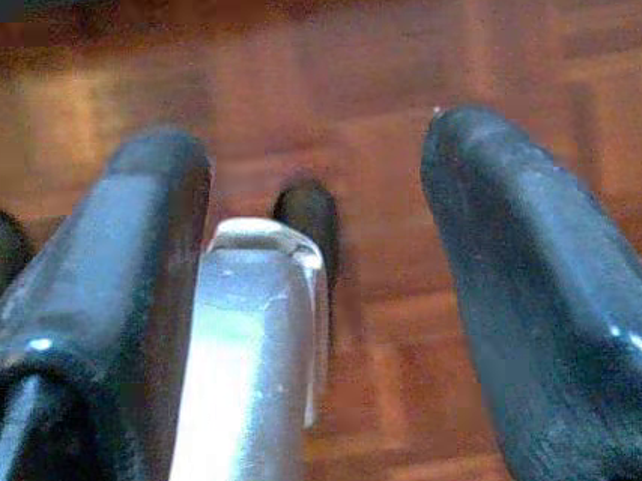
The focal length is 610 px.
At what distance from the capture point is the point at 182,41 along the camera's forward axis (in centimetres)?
64.0

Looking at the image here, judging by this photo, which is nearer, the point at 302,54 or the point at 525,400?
the point at 525,400

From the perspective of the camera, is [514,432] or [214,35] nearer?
[514,432]

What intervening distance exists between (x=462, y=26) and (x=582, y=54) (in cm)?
14.1

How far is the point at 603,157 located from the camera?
0.688 metres

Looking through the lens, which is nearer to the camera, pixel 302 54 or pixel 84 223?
pixel 84 223

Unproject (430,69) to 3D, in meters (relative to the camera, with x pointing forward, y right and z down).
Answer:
(0.658, 0.121, -0.189)

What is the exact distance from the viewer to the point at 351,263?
2.264ft

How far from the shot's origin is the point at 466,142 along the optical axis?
3.26 inches

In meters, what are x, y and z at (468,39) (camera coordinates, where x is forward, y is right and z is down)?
(0.654, 0.162, -0.222)

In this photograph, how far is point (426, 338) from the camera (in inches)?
27.94

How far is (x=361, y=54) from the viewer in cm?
65.1

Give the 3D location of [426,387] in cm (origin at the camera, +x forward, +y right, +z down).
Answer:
(72.1, 12.4, 17.2)

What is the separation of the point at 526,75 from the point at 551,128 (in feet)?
0.216

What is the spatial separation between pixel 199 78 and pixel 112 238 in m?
0.622

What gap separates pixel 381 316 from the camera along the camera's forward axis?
27.64 inches

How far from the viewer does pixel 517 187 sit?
70 millimetres

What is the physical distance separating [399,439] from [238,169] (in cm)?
37.2

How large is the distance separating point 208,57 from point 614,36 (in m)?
0.452

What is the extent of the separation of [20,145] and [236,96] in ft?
0.809

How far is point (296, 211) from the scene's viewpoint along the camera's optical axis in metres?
0.638
